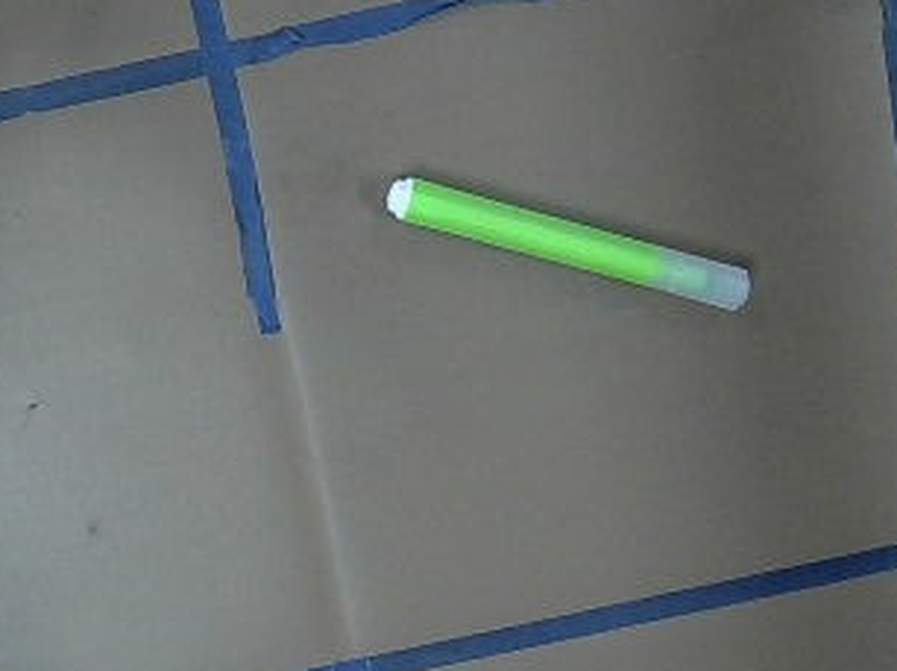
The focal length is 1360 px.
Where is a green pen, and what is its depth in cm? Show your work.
Position in the image: (420, 203)
Endpoints: (388, 194), (747, 292)
Size in pixels = √((747 − 388)² + (292 − 194)²) = 372 px
Real size ≈ 13.6 cm
Depth = focal length × real size ÷ size in pixels = 1360 × 13.6 ÷ 372 = 49.7 cm
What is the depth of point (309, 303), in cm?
49.6
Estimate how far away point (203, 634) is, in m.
0.518
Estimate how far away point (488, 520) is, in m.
0.513
